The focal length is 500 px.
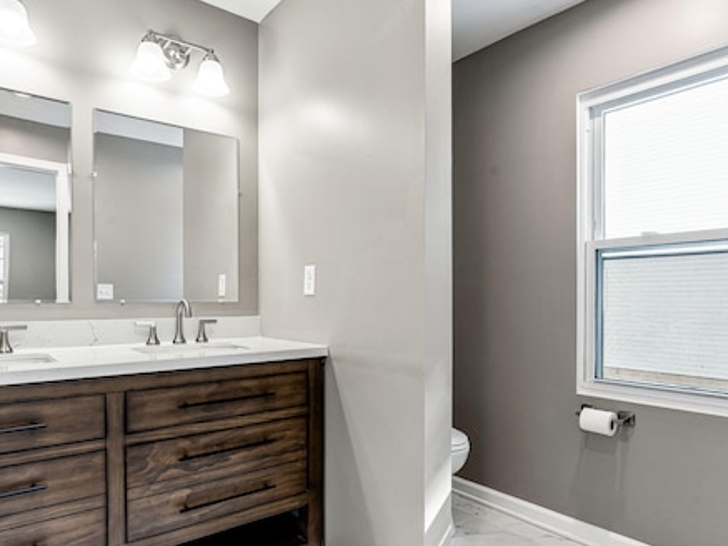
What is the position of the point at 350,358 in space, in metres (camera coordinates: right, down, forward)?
(-0.05, 0.33, 1.86)

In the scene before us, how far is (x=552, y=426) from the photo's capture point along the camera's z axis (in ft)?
7.74

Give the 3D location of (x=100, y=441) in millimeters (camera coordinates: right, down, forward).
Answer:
(-782, 503, 1429)

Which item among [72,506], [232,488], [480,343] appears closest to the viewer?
[72,506]

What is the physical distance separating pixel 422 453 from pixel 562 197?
1.42 metres

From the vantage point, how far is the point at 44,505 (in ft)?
4.36

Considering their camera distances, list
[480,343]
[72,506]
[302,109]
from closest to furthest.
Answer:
1. [72,506]
2. [302,109]
3. [480,343]

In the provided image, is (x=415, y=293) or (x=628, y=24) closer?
(x=415, y=293)

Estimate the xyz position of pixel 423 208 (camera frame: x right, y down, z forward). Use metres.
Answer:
(0.19, -0.20, 1.61)

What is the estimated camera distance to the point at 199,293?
225 cm

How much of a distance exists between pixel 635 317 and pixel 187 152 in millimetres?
2092

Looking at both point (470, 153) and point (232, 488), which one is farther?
point (470, 153)

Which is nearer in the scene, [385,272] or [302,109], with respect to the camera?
[385,272]

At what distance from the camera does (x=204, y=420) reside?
1.64 meters

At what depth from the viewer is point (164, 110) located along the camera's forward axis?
2.22 metres

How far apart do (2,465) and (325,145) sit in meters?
1.50

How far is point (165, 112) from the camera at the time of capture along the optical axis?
87.5 inches

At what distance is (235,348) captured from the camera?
1.94m

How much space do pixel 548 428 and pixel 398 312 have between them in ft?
3.92

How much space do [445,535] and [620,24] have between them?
7.06 ft

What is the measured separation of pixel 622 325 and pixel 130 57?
240cm

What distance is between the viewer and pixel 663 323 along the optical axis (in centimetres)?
209

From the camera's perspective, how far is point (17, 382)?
1.29 m
